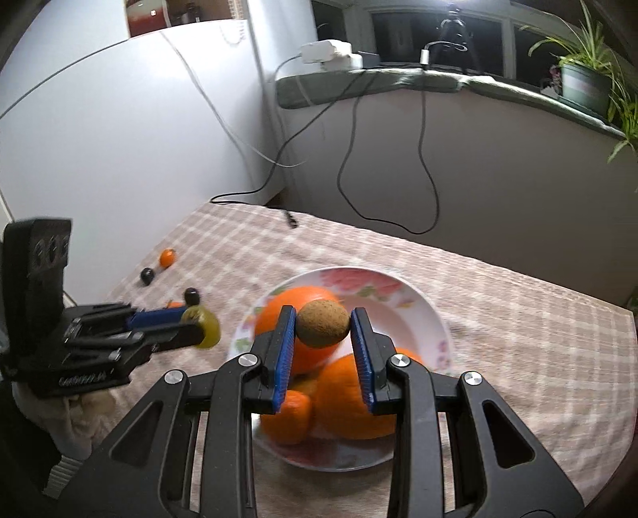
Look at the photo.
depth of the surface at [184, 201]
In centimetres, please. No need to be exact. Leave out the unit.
44
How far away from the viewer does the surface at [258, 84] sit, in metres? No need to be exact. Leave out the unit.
0.50
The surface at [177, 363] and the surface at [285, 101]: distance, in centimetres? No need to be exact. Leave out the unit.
57
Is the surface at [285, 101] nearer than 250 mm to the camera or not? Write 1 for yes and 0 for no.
0
